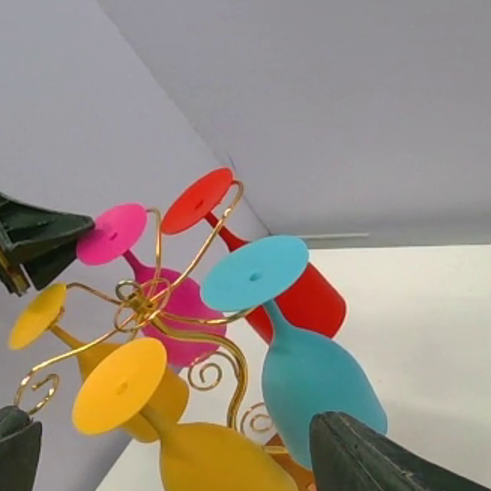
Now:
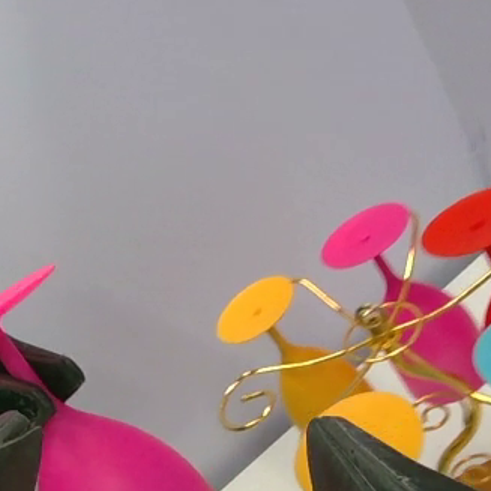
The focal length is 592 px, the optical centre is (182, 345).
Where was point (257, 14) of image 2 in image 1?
[12, 78]
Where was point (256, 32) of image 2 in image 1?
[14, 93]
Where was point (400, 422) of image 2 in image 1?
[151, 356]
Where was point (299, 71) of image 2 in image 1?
[61, 124]
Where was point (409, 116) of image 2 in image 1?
[167, 156]
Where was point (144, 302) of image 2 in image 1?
out of view
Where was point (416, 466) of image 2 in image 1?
on the gripper
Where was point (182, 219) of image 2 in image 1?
out of view
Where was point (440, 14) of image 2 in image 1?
[172, 70]
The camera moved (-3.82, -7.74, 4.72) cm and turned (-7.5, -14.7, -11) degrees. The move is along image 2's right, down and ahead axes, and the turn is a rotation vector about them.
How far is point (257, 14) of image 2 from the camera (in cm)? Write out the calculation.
Same point in image 1: (12, 78)
Lens distortion: small
Corrected for the turn = (12, 78) rotated by (7.5, 14.7, 11) degrees = (224, -27)
Shift in y = -27 - 14 = -41 px
Pixels from centre = -27 - 345 = -372 px
Depth = (focal length * move down - pixels from centre * move ahead) / shift = (592 * (-7.74) - (-372) * 4.72) / (-41) = (-4582.08 - (-1755.84)) / (-41) = -2826.24 / (-41) = 68.9 cm
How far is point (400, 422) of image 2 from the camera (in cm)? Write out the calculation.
Same point in image 1: (151, 356)
Lens distortion: small
Corrected for the turn = (151, 356) rotated by (7.5, 14.7, 11) degrees = (310, 286)
Shift in y = 286 - 422 = -136 px
Pixels from centre = 286 - 345 = -59 px
Depth = (focal length * move down - pixels from centre * move ahead) / shift = (592 * (-7.74) - (-59) * 4.72) / (-136) = (-4582.08 - (-278.48)) / (-136) = -4303.6 / (-136) = 31.6 cm
